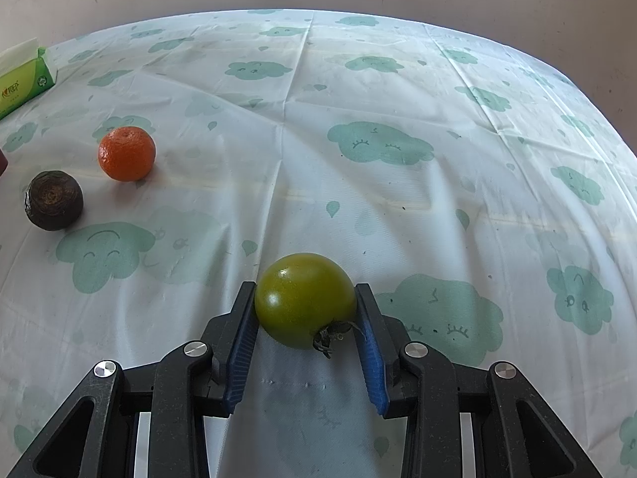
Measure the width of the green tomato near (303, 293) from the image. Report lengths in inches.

about 1.4 in

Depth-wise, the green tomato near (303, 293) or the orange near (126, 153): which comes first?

the green tomato

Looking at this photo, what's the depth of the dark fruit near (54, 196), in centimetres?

about 13.9 cm

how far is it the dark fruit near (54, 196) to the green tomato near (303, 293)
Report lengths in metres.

about 0.159 m

